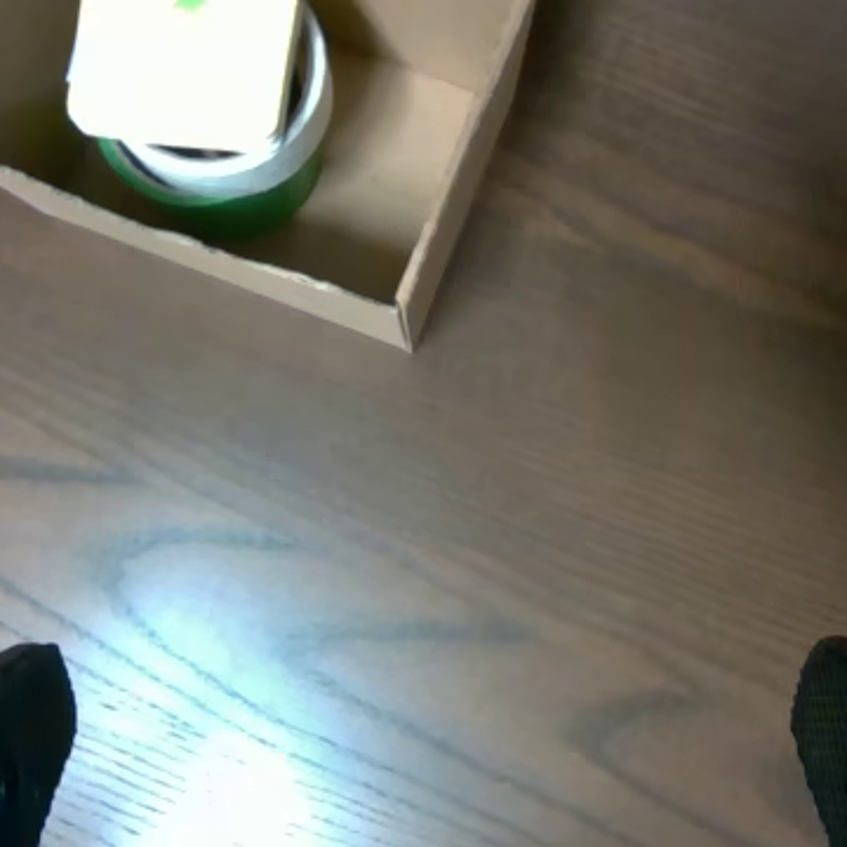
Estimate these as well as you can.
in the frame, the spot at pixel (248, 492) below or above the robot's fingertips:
Above.
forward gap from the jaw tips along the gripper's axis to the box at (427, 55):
0.315 m.
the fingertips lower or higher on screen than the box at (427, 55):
Lower.
